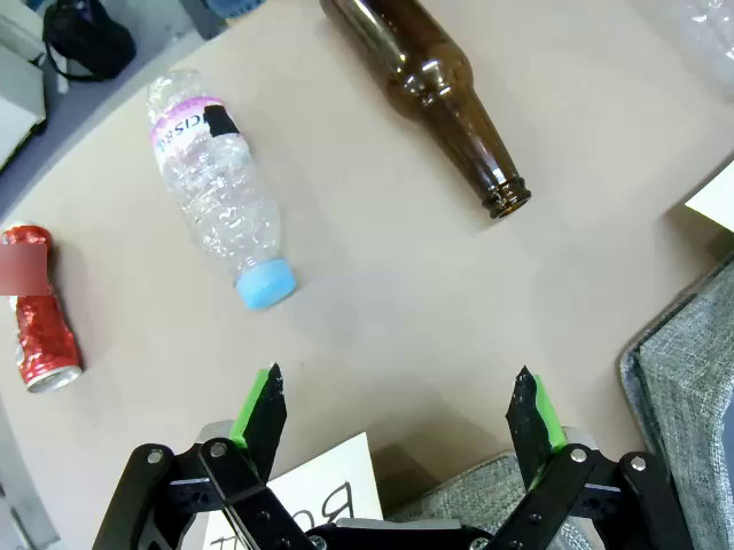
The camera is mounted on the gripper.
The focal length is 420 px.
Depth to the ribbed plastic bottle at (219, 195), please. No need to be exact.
That's 22 cm.
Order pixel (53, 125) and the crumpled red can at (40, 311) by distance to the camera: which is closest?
Looks like the crumpled red can at (40, 311).
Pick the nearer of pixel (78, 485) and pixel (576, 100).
It's pixel (576, 100).
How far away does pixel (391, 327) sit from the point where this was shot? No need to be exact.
That's 24 cm.
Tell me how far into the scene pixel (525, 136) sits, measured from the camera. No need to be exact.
24 cm.
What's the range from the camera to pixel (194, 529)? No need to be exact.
Around 25 cm.
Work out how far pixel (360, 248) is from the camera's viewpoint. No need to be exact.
Estimated at 25 cm.
